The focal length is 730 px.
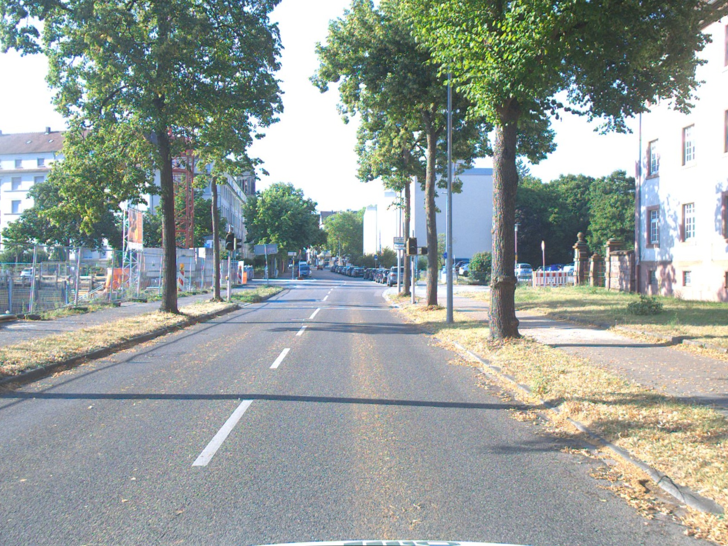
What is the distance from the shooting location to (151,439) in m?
6.66

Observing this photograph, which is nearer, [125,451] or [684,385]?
[125,451]

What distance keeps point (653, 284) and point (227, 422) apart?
3330cm

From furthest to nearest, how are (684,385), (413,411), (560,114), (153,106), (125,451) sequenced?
(153,106), (560,114), (684,385), (413,411), (125,451)

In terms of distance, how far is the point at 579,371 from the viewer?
1071 cm

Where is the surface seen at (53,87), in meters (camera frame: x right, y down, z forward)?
(-9.11, -5.20, 21.53)

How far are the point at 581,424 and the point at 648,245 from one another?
3245 centimetres

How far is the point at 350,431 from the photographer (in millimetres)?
7208

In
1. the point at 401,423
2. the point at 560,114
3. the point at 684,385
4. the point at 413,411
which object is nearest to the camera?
the point at 401,423

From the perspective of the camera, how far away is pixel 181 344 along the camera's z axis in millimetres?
15801

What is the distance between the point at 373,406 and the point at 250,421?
1608mm

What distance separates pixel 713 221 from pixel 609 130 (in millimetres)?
16501

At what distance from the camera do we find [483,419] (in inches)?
309

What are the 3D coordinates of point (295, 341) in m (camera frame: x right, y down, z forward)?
(-1.46, 1.41, 15.74)

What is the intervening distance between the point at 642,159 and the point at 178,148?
25.8 m

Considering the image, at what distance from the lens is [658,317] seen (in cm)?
1956

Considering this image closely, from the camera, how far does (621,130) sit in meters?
16.7

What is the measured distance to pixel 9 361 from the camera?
1133cm

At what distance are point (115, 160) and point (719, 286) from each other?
2392 cm

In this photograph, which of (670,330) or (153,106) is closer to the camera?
(670,330)

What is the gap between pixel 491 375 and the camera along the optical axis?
439 inches

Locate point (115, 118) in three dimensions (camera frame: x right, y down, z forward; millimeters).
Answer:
(-7367, -4362, 21730)

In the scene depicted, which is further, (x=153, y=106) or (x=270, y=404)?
(x=153, y=106)
